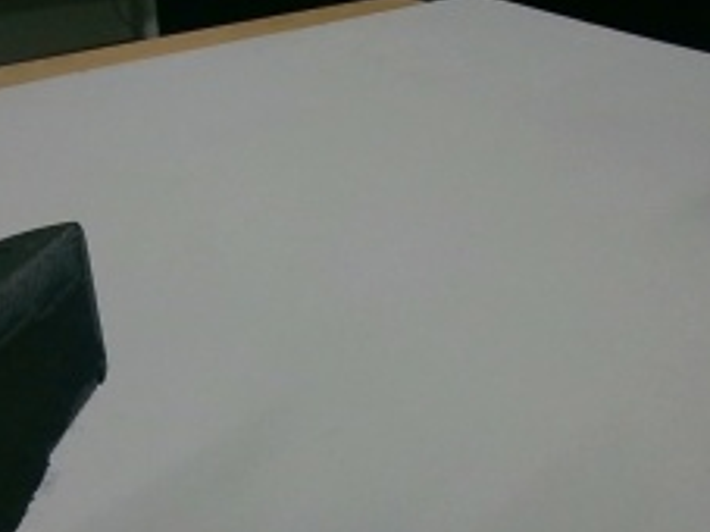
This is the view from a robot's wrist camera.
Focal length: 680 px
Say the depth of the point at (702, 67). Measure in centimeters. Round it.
50 centimeters

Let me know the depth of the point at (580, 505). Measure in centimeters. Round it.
18 centimeters

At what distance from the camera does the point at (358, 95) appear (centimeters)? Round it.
43 centimeters

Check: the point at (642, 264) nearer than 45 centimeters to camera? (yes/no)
Yes

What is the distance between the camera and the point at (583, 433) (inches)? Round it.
8 inches

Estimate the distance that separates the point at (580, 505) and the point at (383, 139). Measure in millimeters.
246 millimeters

